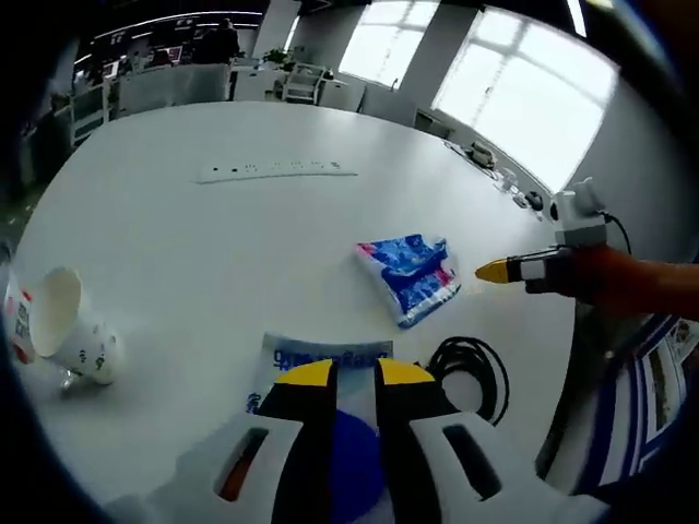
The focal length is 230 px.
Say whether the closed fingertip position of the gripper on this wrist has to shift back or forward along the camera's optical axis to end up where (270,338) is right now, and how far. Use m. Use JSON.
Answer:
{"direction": "forward", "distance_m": 0.030}

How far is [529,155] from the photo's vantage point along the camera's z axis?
1.605 metres

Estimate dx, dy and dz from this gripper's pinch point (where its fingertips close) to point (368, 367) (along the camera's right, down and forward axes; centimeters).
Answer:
(1.2, 3.3, 4.3)

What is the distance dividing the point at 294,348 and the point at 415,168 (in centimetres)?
57.5

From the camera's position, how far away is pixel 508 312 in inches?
11.97

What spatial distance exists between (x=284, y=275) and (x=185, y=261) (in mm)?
107

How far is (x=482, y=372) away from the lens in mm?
205

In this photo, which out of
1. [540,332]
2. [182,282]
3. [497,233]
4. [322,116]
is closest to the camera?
[182,282]

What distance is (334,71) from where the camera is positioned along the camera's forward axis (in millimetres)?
3119

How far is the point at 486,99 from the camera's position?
1.707m

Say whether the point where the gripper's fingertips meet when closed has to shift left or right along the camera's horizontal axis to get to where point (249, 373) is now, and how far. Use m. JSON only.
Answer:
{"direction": "left", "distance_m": 0.079}

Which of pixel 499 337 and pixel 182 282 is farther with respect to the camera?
pixel 499 337

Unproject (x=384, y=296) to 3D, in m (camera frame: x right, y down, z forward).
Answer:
(0.030, 0.038, 0.240)

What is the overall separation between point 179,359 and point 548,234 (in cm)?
136.1

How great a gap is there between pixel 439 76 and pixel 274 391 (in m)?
3.056

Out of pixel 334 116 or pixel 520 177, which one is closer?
pixel 334 116

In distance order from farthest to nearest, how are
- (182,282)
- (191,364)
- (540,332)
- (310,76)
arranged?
(310,76) → (540,332) → (182,282) → (191,364)

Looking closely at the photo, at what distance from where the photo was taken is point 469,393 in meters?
0.191

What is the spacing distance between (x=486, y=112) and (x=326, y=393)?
2.709m

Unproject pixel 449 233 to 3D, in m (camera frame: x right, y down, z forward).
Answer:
(0.169, -0.050, 0.397)

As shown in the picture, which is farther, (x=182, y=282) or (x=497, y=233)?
(x=497, y=233)

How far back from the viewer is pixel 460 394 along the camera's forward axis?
0.618 ft

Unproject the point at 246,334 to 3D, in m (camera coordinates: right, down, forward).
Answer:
(-0.090, 0.060, 0.166)

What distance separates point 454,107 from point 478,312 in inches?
104.82

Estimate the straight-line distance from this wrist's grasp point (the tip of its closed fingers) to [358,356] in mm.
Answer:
45

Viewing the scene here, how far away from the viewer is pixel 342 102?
2726 millimetres

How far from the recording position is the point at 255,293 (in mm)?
195
